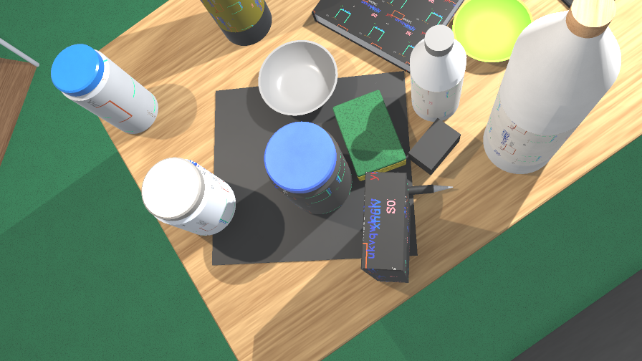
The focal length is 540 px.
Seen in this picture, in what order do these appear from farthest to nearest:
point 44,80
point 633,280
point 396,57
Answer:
point 44,80 → point 633,280 → point 396,57

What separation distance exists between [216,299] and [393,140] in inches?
12.27

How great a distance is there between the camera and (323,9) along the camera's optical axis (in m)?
0.75

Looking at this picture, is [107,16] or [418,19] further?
[107,16]

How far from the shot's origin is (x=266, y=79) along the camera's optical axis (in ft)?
2.44

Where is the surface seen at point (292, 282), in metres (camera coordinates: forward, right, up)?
(0.692, -0.037, -0.132)

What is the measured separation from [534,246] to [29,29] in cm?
195.1

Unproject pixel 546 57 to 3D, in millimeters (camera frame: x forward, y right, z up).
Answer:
(431, 182, 99)

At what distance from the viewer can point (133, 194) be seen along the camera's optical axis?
5.892 feet

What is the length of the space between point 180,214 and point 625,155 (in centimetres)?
139.8

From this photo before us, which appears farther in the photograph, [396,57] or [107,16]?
[107,16]

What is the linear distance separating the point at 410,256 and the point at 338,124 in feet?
0.64

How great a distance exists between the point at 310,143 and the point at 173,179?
169 millimetres

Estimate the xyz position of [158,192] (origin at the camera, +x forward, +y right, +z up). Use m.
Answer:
(0.623, -0.189, -0.014)

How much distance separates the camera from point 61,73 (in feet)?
2.13

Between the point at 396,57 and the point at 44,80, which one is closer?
the point at 396,57

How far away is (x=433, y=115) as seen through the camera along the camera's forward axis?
0.69 meters

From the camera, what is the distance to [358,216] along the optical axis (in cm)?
69.5

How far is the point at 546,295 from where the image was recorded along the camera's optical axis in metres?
1.49

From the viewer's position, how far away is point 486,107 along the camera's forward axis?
0.70 metres

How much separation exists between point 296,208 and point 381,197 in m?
0.24

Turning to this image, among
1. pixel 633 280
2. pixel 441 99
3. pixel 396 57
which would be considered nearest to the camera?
pixel 441 99

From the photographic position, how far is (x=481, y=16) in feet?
2.39
